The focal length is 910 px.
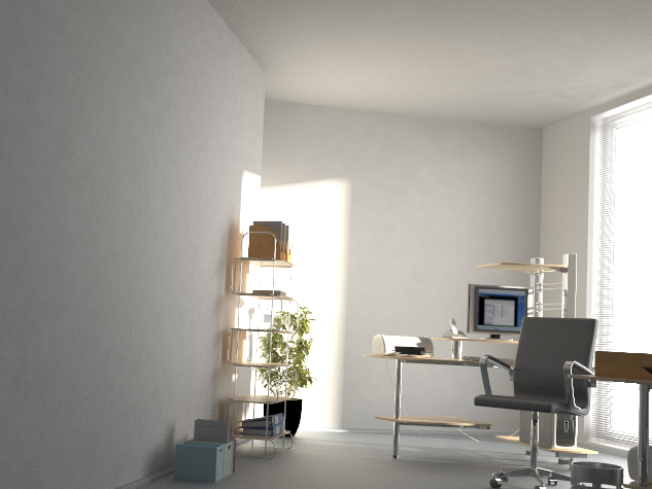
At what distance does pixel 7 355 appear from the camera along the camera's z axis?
11.3ft

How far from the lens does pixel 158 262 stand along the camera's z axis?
5.10m

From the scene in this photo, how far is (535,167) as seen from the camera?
9154 millimetres

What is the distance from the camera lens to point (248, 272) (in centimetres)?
688

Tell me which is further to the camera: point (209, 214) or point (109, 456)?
point (209, 214)

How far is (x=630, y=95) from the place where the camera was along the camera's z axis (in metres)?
7.91

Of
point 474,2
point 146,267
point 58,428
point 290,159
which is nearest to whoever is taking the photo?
point 58,428

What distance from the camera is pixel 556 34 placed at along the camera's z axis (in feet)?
21.2

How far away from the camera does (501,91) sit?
25.9 feet

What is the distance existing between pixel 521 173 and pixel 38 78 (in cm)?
625

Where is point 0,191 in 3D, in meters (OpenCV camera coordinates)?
(-1.23, -0.20, 3.37)

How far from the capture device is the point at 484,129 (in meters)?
9.02

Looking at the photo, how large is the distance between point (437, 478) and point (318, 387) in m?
2.63

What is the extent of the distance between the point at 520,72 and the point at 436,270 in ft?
7.12

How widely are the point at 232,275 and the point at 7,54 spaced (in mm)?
3215

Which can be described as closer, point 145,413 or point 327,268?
point 145,413

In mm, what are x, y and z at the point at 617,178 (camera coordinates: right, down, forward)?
(2551, -576, 8309)

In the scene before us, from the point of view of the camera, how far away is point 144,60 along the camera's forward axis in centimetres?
483

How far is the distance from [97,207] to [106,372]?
0.82 meters

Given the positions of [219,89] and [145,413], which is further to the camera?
[219,89]

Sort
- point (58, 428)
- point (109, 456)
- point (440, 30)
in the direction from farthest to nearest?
point (440, 30), point (109, 456), point (58, 428)

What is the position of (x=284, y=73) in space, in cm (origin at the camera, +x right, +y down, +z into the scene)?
(-34, -140, 753)

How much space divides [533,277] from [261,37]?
2890 mm
